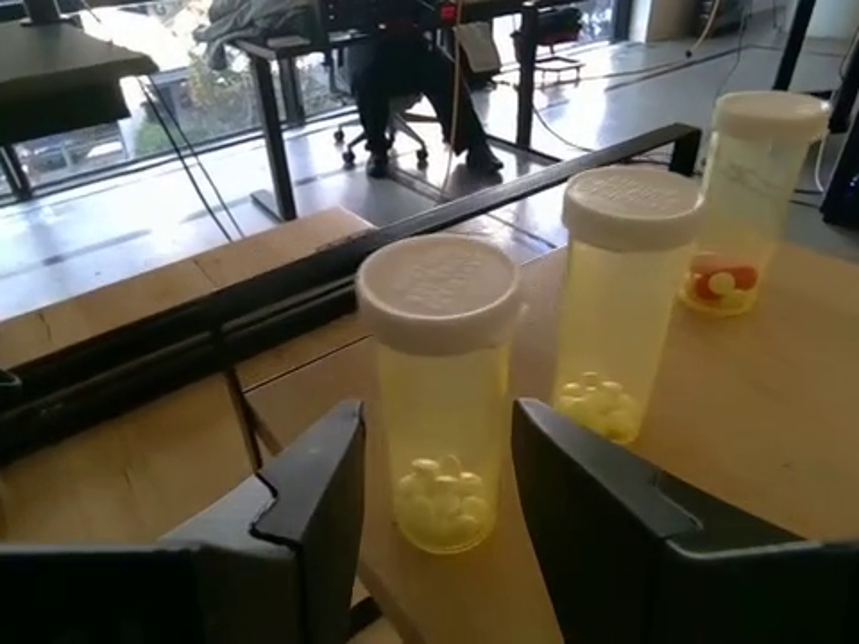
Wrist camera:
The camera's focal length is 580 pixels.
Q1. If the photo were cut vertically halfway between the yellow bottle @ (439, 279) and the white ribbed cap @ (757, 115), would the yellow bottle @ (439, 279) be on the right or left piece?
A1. Left.

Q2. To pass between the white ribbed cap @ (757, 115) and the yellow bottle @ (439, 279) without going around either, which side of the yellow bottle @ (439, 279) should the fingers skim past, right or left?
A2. Right.

